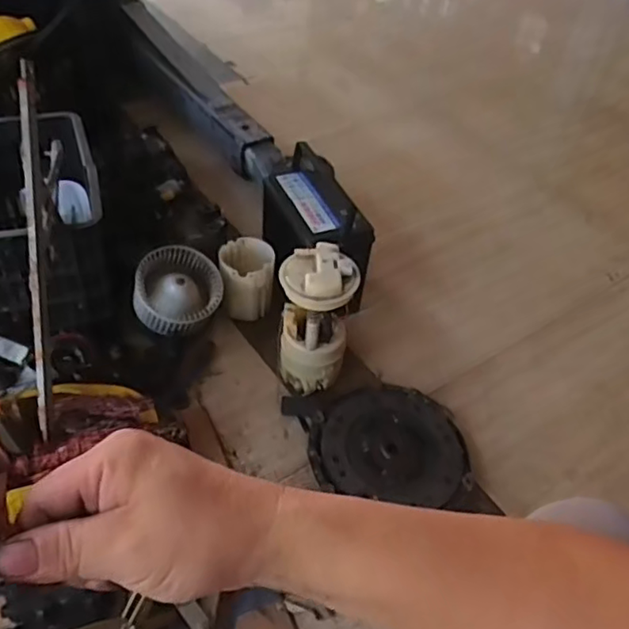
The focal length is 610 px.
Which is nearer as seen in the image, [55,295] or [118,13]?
[55,295]

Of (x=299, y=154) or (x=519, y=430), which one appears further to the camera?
(x=299, y=154)

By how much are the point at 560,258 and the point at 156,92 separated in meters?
1.148

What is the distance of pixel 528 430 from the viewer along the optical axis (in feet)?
3.465

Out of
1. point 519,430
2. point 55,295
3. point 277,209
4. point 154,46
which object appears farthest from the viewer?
point 154,46

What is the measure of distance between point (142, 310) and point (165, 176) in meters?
0.352

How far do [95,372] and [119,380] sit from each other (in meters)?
0.039

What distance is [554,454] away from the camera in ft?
3.332

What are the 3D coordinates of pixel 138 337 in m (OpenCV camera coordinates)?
(-0.317, 0.042, 1.093)

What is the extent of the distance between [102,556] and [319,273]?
68.6 cm

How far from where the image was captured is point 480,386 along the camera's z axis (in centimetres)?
110.0

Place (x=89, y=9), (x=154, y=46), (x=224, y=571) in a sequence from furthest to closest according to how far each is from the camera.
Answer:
(x=154, y=46) > (x=89, y=9) > (x=224, y=571)

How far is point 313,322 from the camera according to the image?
95.3cm

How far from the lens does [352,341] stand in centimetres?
117.7

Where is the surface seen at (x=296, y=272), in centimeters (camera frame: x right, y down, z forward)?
(-2.7, -6.3, 92.8)

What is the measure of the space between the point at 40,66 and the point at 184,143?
1.356 ft

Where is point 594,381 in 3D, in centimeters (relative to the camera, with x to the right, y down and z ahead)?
(52.9, 12.6, 114.8)

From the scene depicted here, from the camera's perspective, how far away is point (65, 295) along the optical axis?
950 mm

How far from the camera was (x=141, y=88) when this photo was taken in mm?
1726

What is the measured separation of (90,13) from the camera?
1.394m

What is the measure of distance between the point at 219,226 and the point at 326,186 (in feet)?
0.730

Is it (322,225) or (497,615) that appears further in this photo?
(322,225)

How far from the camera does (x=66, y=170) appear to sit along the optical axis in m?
1.127
